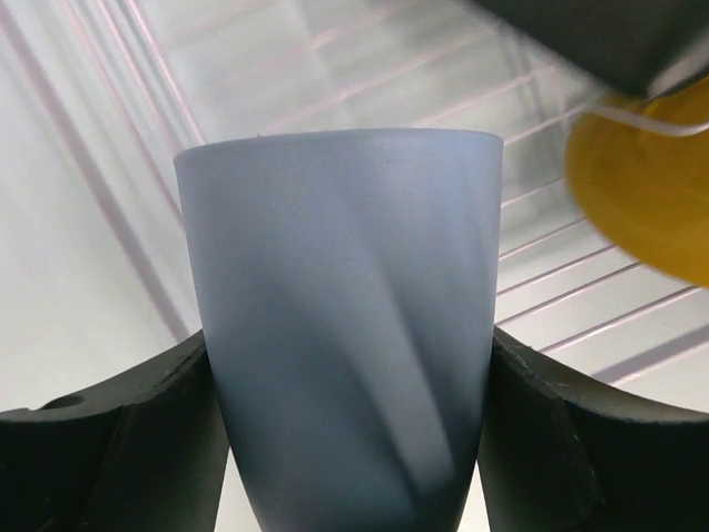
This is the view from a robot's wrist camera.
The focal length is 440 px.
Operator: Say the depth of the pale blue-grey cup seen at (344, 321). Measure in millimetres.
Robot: about 81 millimetres
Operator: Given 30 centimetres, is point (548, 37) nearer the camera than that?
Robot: yes
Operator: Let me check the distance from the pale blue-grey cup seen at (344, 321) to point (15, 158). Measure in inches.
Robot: about 10.4 inches
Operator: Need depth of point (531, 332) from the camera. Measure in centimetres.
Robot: about 28.8 centimetres
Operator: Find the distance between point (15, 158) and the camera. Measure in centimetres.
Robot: about 24.8 centimetres
